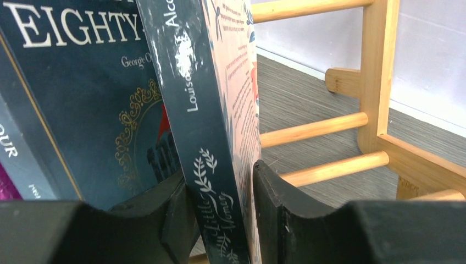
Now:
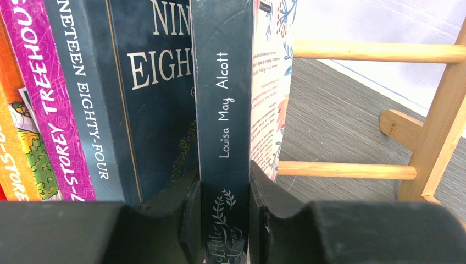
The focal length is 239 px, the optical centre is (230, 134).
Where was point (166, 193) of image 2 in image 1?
on the gripper
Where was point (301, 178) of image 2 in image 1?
hidden
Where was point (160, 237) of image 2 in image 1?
on the gripper
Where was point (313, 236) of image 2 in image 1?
on the gripper
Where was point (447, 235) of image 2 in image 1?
on the gripper
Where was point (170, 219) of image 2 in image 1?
on the gripper
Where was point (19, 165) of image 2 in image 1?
out of view
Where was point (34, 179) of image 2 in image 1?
out of view
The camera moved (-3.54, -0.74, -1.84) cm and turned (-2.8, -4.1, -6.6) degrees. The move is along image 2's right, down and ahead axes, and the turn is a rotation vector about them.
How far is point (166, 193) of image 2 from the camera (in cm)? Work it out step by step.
Match in image 1: it moves with the camera, so can't triangulate
Depth by eye ≈ 8.9 cm
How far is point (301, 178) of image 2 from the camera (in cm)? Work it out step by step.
Match in image 1: hidden, so can't triangulate
Depth by eye ≈ 28.1 cm
